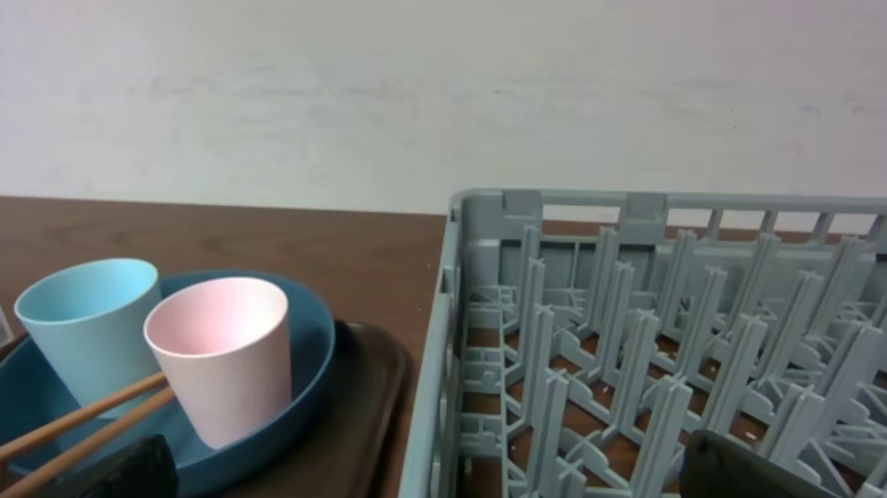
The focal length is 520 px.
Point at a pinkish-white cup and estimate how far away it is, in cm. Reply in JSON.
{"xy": [216, 330], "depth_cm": 31.5}
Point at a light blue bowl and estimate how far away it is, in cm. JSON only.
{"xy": [26, 399], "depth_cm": 31.2}
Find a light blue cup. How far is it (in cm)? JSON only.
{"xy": [90, 359], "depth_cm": 29.2}
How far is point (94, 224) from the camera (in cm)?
60.8
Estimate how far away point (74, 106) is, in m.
0.620
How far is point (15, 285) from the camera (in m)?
0.488
